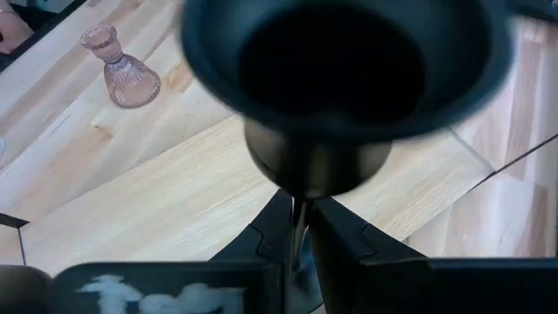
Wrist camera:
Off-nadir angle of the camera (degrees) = 26
